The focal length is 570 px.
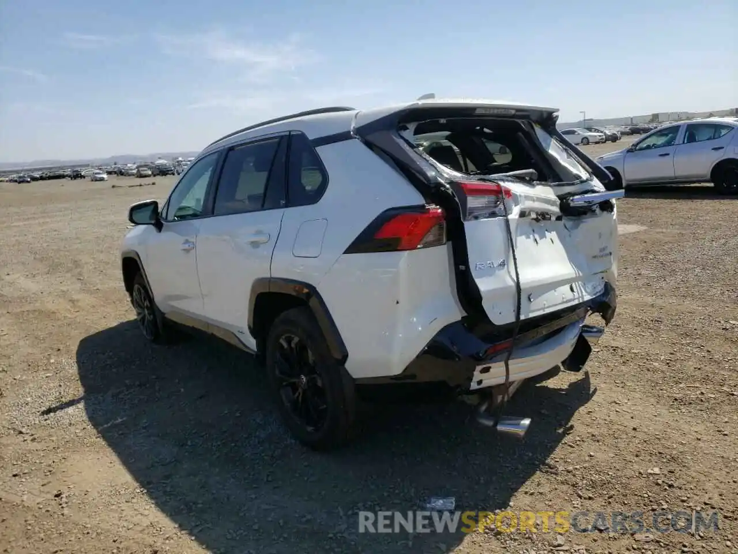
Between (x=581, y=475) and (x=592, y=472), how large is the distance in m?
0.07

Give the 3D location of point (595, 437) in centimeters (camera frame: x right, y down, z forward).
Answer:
(137, 97, 347)

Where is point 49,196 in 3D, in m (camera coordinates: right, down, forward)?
(-20.48, -5.16, 36.66)

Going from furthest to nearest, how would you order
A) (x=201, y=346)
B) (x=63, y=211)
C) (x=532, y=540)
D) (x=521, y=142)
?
(x=63, y=211)
(x=201, y=346)
(x=521, y=142)
(x=532, y=540)

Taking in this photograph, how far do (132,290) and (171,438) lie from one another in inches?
106

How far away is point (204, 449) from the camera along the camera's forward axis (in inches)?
143

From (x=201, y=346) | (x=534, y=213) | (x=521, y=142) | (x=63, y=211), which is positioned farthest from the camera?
(x=63, y=211)

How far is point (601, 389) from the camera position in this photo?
13.3 ft

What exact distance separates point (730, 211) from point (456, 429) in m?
9.01

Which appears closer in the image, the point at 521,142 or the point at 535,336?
the point at 535,336

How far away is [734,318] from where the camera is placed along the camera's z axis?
16.7ft

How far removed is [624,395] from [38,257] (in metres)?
10.6

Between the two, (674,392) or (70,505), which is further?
(674,392)

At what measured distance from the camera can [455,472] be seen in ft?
10.5

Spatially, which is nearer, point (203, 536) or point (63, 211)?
point (203, 536)

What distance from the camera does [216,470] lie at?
11.1 feet

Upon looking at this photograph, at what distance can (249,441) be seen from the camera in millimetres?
3682

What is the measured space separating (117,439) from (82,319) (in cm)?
325

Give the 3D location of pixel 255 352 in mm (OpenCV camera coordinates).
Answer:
(-773, 515, 3877)

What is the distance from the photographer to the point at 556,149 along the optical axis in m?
3.92

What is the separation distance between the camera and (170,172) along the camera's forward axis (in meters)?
79.6

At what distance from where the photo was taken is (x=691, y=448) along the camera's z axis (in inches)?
129

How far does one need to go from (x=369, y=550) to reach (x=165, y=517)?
3.67 feet
